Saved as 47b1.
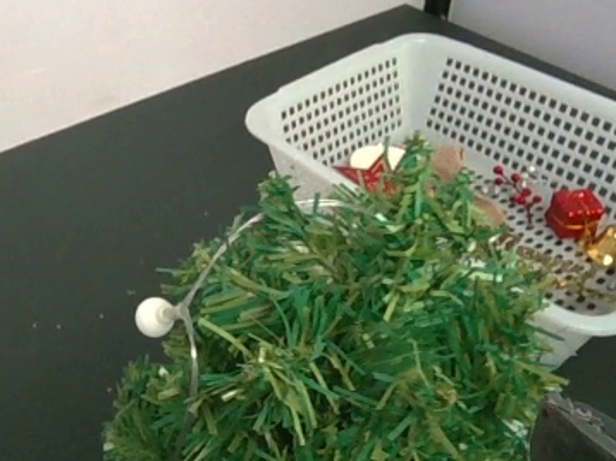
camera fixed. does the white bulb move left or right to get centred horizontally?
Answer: right
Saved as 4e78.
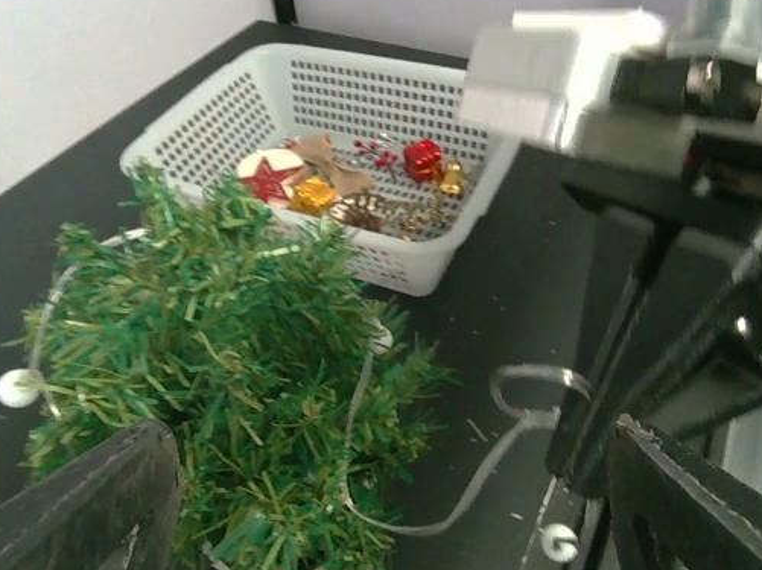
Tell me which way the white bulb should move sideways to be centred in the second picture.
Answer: right
